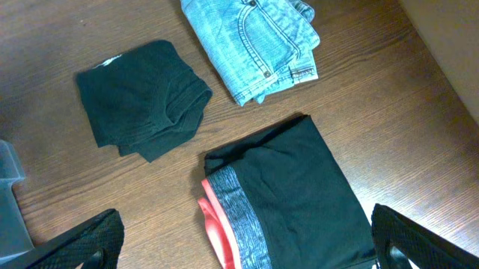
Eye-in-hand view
Which way across the photo must the blue garment at pixel column 258, row 36 be dragged so that it reaches the black garment at pixel column 145, row 94? Answer right or left.
left

Which way in the image, up or down, should the robot move the blue garment at pixel column 258, row 36 to put it at the black garment at pixel column 145, row 94?
down

Estimate the width of the black garment at pixel column 145, row 94: is it above 30 cm? Answer yes or no.
no

